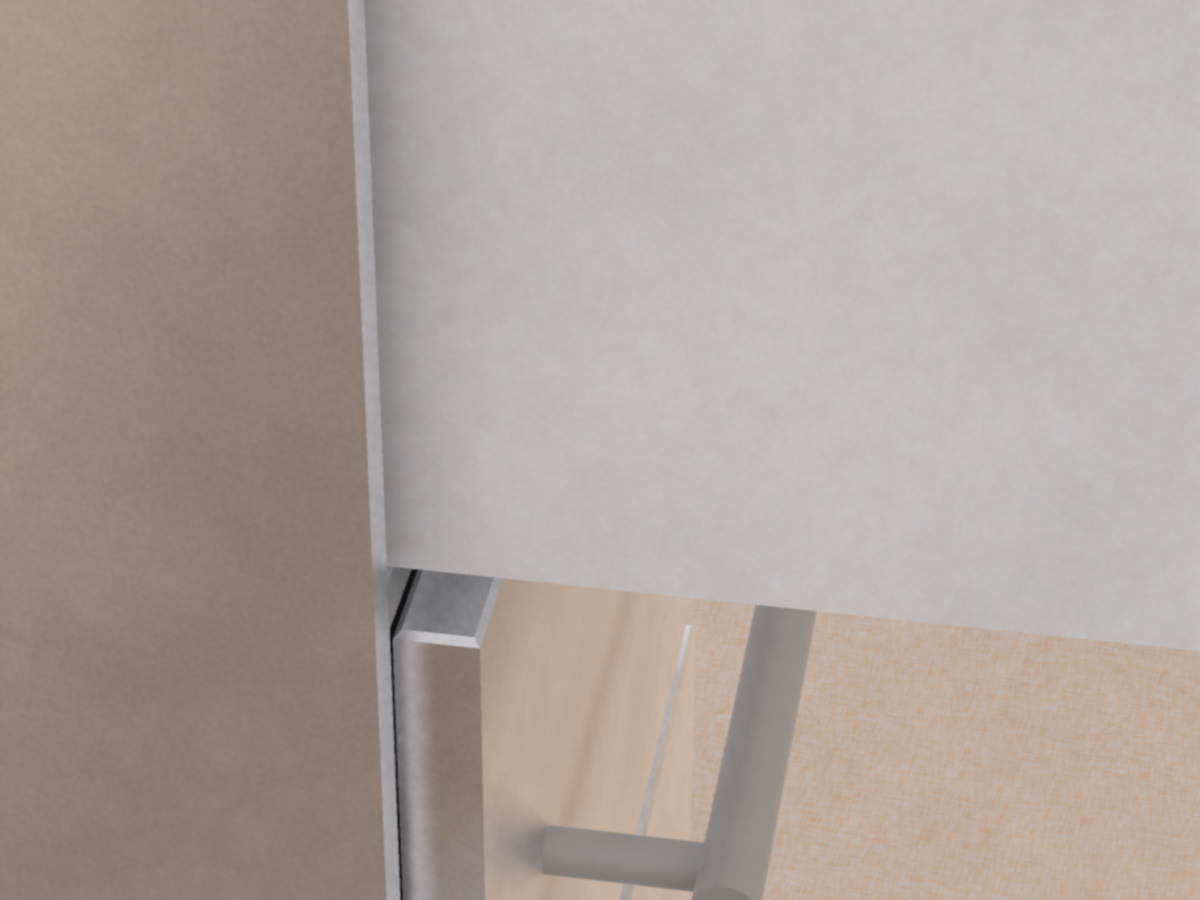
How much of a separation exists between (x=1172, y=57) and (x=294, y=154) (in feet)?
0.340

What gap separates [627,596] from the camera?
59.8cm

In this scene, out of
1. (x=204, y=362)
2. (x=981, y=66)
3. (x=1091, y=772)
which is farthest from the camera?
(x=1091, y=772)

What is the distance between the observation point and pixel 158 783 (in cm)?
45.1

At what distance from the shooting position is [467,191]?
40.6 centimetres

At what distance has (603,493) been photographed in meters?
0.428

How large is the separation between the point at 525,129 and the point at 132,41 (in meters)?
0.049

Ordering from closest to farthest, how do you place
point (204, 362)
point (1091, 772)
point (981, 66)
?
point (981, 66), point (204, 362), point (1091, 772)

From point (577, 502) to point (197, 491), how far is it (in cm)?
4.9

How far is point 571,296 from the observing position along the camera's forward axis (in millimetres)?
412

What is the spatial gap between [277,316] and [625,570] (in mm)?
62

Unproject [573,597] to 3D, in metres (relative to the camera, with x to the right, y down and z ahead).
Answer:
(-0.004, 0.024, 0.528)

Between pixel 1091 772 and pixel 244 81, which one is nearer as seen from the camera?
pixel 244 81

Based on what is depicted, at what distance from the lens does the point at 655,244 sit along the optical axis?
1.330ft

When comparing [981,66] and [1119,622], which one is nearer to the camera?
[981,66]

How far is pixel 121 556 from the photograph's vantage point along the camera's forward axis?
1.410ft

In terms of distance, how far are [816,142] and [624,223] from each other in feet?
0.088

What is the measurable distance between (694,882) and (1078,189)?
0.549ft

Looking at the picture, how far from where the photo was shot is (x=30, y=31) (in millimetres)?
388

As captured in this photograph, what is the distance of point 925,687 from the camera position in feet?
7.704

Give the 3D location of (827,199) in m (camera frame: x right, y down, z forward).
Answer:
(0.028, -0.030, 0.398)

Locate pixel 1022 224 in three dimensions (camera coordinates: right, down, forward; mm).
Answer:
(51, -27, 395)
